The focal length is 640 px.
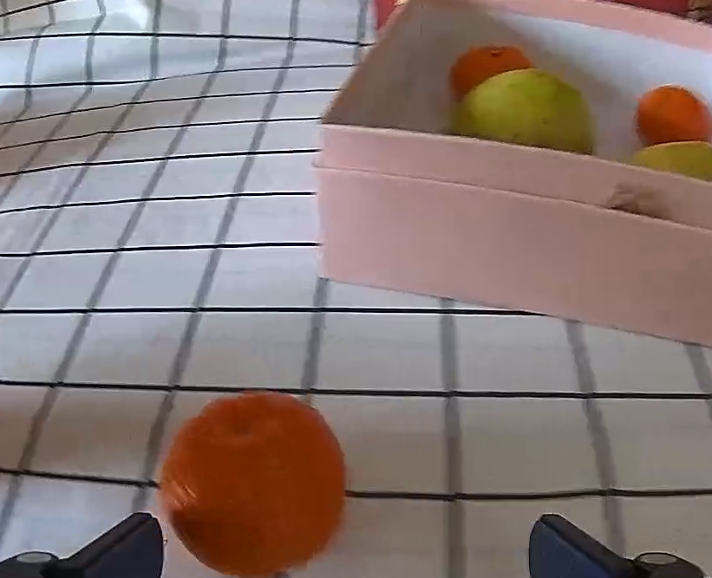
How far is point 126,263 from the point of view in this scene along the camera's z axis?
271mm

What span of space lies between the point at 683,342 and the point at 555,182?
0.277 feet

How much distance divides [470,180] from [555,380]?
0.241 feet

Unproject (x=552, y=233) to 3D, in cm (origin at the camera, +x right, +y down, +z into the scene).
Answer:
(6.6, -2.0, 21.1)

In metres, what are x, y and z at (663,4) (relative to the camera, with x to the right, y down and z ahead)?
(0.182, -0.175, 0.329)

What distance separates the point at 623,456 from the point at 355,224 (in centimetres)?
12.1

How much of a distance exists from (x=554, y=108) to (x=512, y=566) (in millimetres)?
178

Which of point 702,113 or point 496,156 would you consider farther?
point 702,113

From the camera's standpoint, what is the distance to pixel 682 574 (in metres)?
0.078

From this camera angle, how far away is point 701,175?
20.8 centimetres

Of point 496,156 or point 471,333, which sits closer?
point 496,156

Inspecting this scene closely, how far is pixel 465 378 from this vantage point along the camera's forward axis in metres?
0.216

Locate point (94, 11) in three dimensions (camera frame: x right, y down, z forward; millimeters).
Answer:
(-185, -206, 413)

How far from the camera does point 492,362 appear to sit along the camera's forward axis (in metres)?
0.221

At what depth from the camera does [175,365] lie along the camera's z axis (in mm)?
226

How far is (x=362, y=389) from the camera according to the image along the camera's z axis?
0.703ft

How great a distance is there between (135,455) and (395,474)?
0.277 ft

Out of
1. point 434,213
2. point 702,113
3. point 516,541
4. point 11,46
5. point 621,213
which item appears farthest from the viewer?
point 11,46

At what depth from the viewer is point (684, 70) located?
329 mm

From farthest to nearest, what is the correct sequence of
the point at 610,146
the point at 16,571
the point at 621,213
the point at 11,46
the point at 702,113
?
the point at 11,46 > the point at 610,146 > the point at 702,113 > the point at 621,213 > the point at 16,571

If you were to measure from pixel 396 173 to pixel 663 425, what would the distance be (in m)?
0.123

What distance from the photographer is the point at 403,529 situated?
0.175 metres

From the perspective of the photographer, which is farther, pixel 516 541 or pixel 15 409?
pixel 15 409
